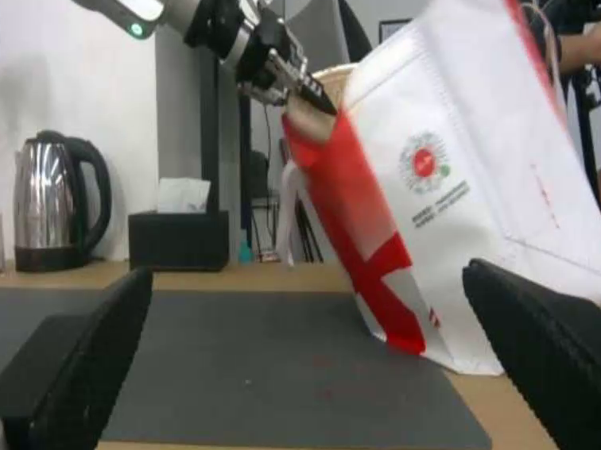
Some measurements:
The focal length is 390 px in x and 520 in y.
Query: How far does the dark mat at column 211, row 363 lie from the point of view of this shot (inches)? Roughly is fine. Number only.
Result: 16
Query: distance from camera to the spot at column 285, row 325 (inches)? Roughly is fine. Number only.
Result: 21
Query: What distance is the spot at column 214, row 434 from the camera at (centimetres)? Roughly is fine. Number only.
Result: 30
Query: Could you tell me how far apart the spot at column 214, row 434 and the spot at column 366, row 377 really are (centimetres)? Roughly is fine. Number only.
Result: 16
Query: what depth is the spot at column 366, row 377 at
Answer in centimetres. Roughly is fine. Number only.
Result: 39
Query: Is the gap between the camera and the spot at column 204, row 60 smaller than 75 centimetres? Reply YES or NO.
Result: NO.
